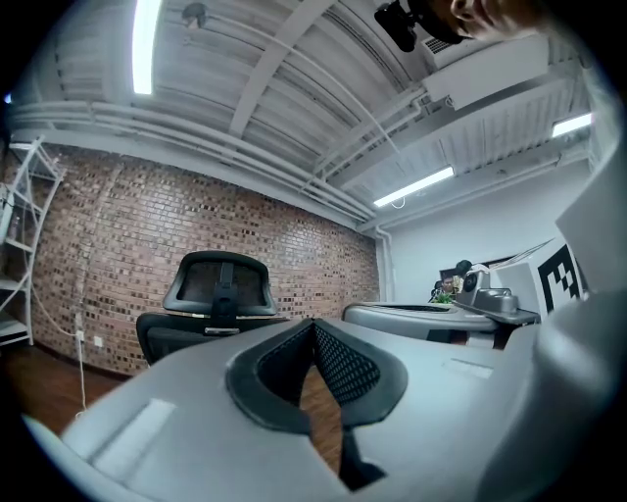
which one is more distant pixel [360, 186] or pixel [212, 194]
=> Pixel [360, 186].
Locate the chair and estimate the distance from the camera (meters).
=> [218, 295], 0.32 metres
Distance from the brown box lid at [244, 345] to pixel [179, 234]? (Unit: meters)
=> I don't see a brown box lid.
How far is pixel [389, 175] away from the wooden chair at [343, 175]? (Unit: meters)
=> There isn't a wooden chair in this view.
